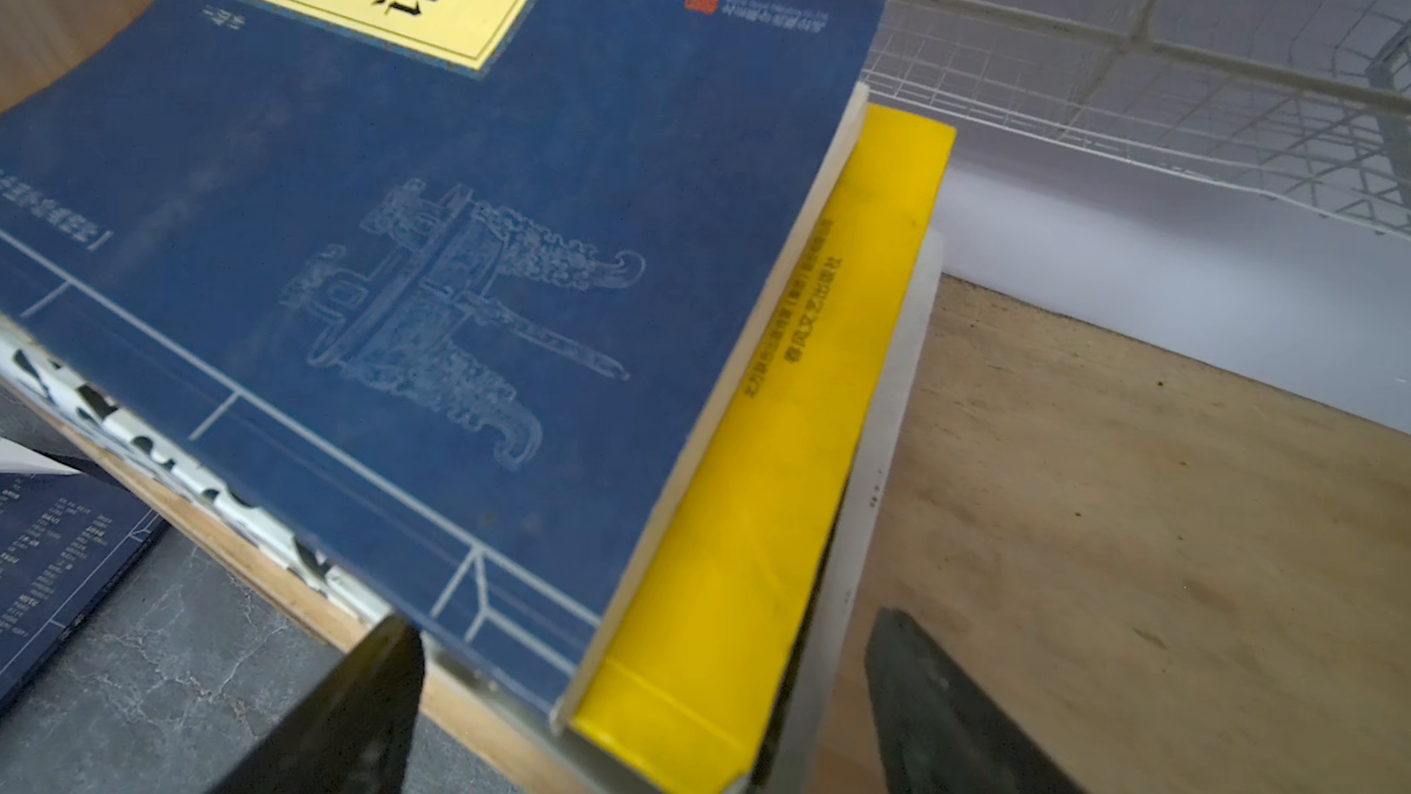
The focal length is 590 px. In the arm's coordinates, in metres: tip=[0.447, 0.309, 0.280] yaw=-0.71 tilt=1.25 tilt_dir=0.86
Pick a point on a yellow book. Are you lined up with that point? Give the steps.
Yellow book: pixel (729, 576)
Spot straight below the gripper: (635, 646)
Gap right in the picture ≈ 0.014 m
Gap up in the picture ≈ 0.004 m
Picture right, in the arm's axes = (cos(yaw), sin(yaw)) = (cos(-0.71), sin(-0.71)) = (0.758, -0.652)
Picture up, in the arm's axes = (-sin(yaw), cos(yaw)) = (0.652, 0.758)
Move = gap right × picture right + gap up × picture up = 0.014 × (0.758, -0.652) + 0.004 × (0.652, 0.758) = (0.013, -0.006) m
Target = tip + move = (0.447, 0.309) + (0.013, -0.006) = (0.460, 0.303) m
Distance to move = √(0.013² + (-0.006)²) = 0.014 m
Lined up (within 0.02 m)? 0.014 < 0.02, so yes
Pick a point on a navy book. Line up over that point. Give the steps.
Navy book: pixel (404, 216)
Spot straight below the gripper: (635, 646)
Gap right in the picture ≈ -0.047 m
Gap up in the picture ≈ 0.065 m
Picture right, in the arm's axes = (cos(yaw), sin(yaw)) = (cos(-0.71), sin(-0.71)) = (0.758, -0.652)
Picture up, in the arm's axes = (-sin(yaw), cos(yaw)) = (0.652, 0.758)
Move = gap right × picture right + gap up × picture up = -0.047 × (0.758, -0.652) + 0.065 × (0.652, 0.758) = (0.007, 0.080) m
Target = tip + move = (0.447, 0.309) + (0.007, 0.080) = (0.454, 0.389) m
Distance to move = √(0.007² + 0.080²) = 0.080 m
Already lined up (within 0.02 m)? 0.080 ≥ 0.02, so no
